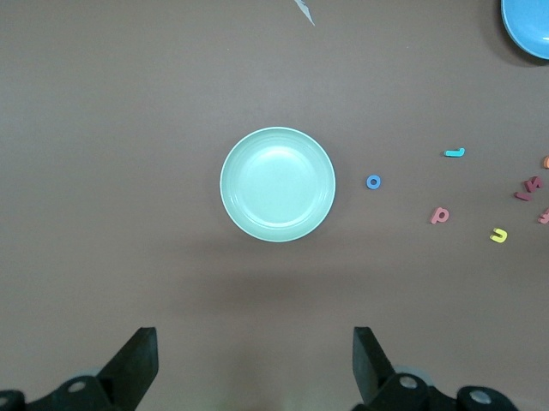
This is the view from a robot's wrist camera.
From the camera's viewpoint, the farther of the green plate at column 277, row 184 and the surface at column 377, row 393 is the green plate at column 277, row 184.
Along the camera's viewing axis, the surface at column 372, row 87 is 56.6 cm out.
A string stretched from the surface at column 331, row 294 to the green plate at column 277, row 184 would measure 22.9 cm.
Judging by eye, the surface at column 271, row 81 is 56.4 cm from the camera.
From where the picture was taken, the surface at column 423, row 350 is about 64.0 cm away.
The depth at the surface at column 534, row 164 is 58.5 cm.
Seen from the camera, the surface at column 411, row 112 lies at a depth of 57.2 cm.
From where the picture was taken, the surface at column 331, row 294 is about 62.2 cm away.
